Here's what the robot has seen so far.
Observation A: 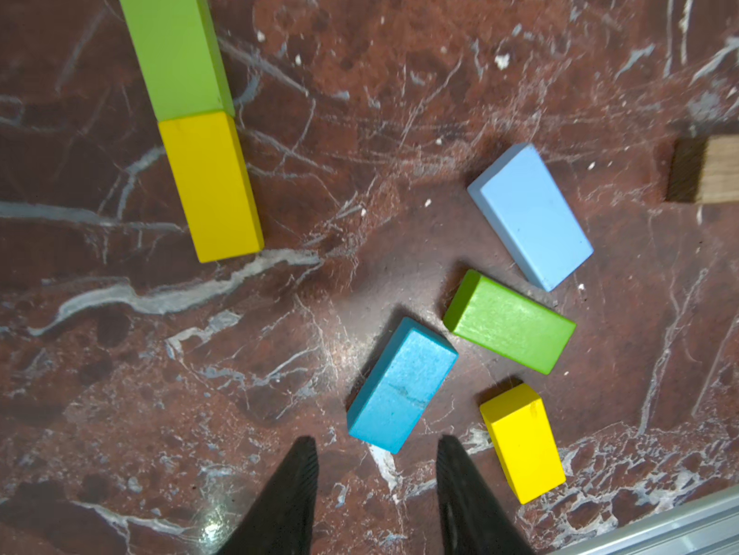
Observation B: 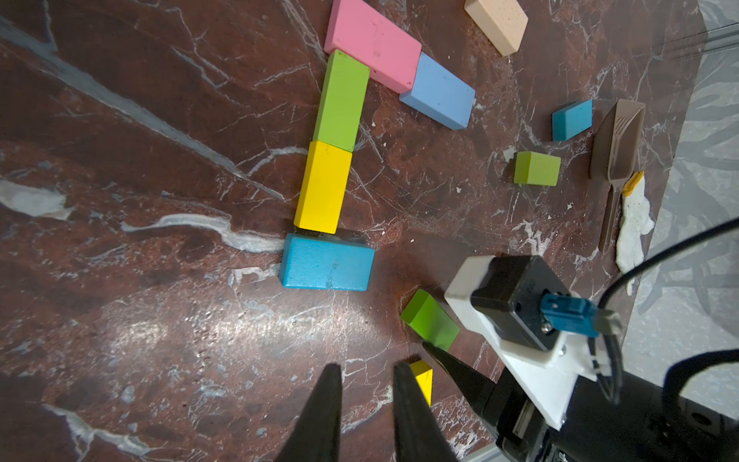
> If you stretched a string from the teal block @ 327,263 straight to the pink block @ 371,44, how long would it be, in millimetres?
~129 mm
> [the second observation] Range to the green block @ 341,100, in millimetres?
That's 156 mm.
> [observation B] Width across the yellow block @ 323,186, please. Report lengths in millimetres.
I'd put it at 27 mm.
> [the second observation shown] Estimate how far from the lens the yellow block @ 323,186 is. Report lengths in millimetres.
I'd say 159 mm.
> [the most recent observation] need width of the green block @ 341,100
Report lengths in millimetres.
27 mm or so.
